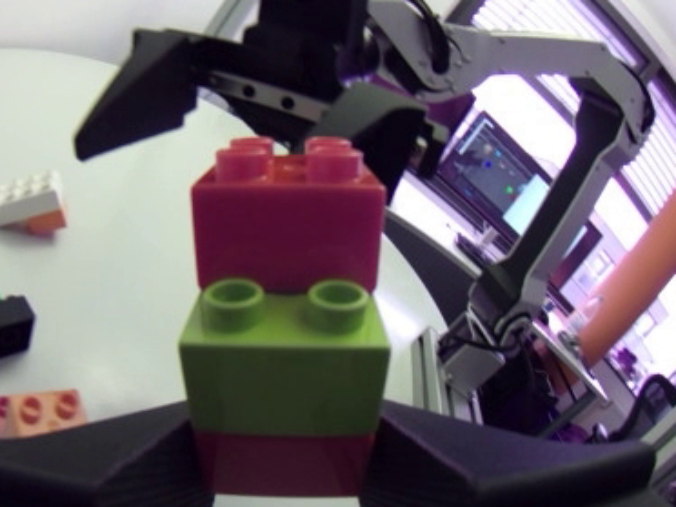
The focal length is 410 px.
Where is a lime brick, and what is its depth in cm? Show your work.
Position in the image: (280, 351)
Edges: (180, 355), (387, 359)
Span in the image = √((387 - 180)² + (359 - 355)²) = 207 px
Actual span ≈ 3.5 cm
Depth = focal length × actual span / span in the image = 410 × 3.5 / 207 = 6.9 cm
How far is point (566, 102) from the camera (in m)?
1.87
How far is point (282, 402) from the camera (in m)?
0.07
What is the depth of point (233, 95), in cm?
18.1
